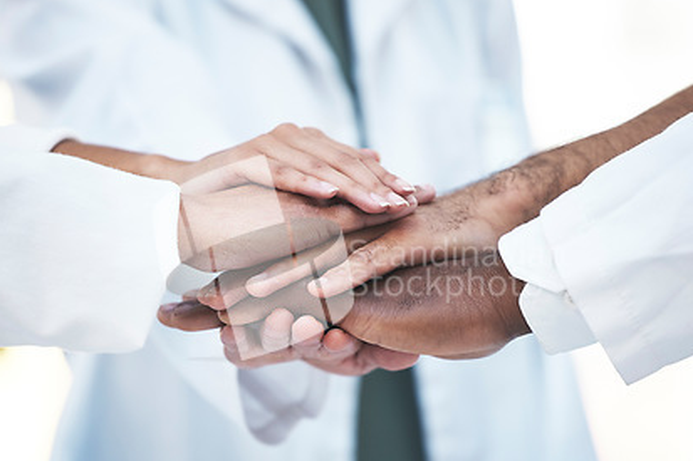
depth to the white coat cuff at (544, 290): 70 cm
